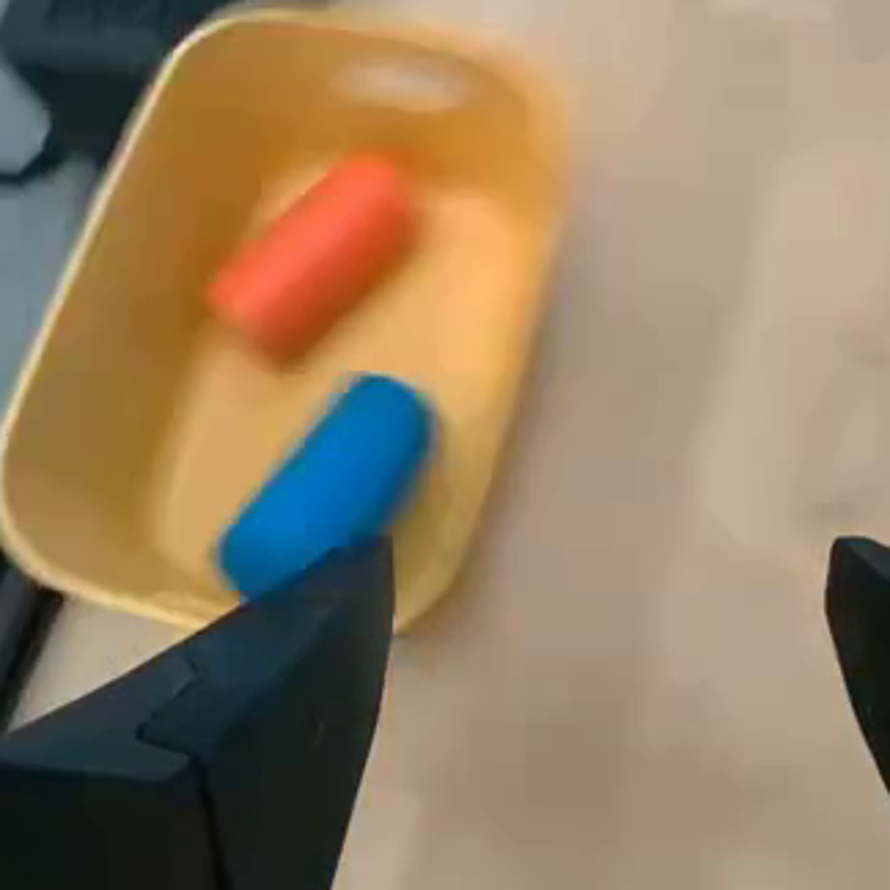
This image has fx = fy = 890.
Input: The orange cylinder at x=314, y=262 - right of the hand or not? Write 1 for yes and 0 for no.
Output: 0
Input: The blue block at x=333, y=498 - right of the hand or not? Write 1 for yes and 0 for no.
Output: 0
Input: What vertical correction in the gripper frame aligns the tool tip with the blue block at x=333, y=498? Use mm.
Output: It's 25 millimeters down.
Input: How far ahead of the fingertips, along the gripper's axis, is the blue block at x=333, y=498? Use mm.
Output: Roughly 85 millimeters.
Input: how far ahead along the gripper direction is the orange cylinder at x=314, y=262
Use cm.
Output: 13.9 centimeters in the pointing direction.
